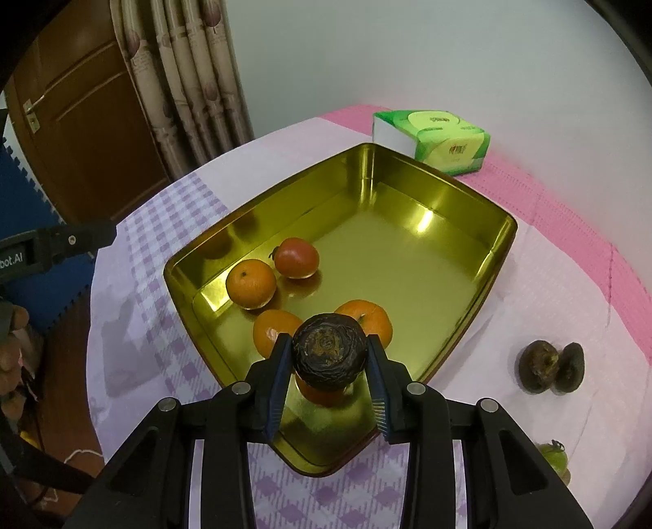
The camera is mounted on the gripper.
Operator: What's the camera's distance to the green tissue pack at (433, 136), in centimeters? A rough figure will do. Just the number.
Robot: 23
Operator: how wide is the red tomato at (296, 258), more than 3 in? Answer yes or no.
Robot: no
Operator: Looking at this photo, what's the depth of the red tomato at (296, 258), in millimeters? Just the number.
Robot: 184
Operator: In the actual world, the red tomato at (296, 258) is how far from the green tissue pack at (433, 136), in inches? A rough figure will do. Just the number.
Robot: 8
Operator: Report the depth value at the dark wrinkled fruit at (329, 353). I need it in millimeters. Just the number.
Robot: 106
